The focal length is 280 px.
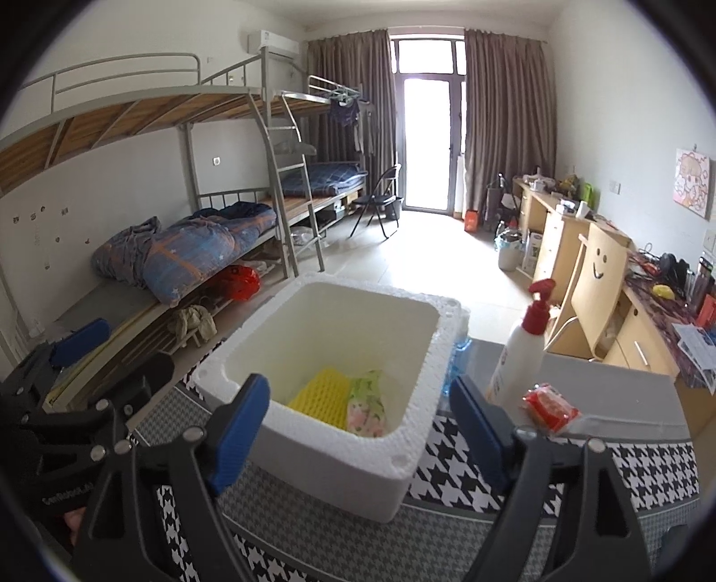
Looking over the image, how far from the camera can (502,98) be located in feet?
7.60

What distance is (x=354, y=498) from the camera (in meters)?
0.17

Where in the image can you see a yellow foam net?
(323, 396)

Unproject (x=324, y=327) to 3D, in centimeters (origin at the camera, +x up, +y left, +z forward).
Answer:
(-2.5, 3.8, 30.1)

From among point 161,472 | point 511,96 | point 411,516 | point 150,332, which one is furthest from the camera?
point 511,96

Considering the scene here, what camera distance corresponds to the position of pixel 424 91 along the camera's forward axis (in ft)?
9.03

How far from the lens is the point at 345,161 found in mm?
3503

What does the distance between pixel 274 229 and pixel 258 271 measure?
0.37m

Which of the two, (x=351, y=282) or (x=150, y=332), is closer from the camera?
(x=351, y=282)

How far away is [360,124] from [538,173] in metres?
2.19

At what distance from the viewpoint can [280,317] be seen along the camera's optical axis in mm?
256

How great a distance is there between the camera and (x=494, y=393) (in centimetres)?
27.2

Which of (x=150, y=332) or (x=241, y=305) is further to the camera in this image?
(x=241, y=305)

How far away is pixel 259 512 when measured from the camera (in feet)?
0.72

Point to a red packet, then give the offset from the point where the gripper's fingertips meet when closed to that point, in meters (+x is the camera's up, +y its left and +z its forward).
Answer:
(549, 406), offset (-0.099, -0.254, 0.154)

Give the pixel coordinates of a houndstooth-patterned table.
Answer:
(645, 470)

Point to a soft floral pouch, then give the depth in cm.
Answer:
[367,403], 27.4 cm

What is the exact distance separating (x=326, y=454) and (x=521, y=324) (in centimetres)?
21.7

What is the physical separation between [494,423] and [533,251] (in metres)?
2.51

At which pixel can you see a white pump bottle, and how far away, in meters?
[522,354], 0.233 meters

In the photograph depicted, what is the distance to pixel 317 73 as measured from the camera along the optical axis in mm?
2867

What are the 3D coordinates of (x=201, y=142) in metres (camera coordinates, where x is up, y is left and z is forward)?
(1.566, 1.517, 1.983)

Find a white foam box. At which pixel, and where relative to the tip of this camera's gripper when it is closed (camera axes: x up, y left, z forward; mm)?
(340, 466), offset (-54, 11, 5)
